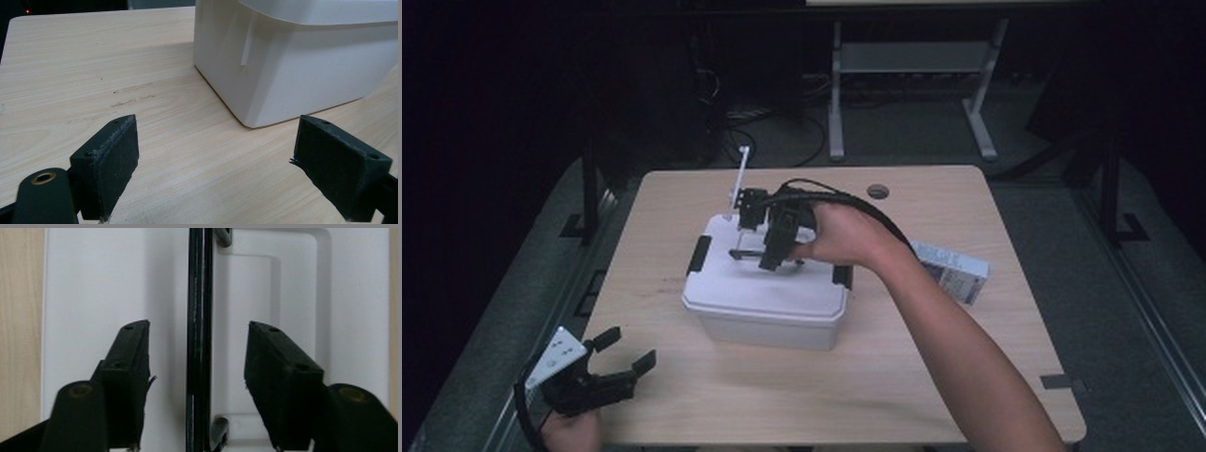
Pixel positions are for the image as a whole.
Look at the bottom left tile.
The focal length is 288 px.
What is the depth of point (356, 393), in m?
0.07
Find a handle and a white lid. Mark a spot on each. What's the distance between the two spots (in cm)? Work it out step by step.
Handle: pixel (199, 327), depth ≈ 8.6 cm
White lid: pixel (102, 248), depth ≈ 13.9 cm
Difference in the image plane ≈ 5.6 cm
Depth difference = 13.9 − 8.6 = 5.3 cm
Distance = √(difference in the image plane² + depth difference²) = √(5.6² + 5.3²) = 7.7 cm
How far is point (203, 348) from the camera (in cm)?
8.5
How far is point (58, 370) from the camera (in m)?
0.13
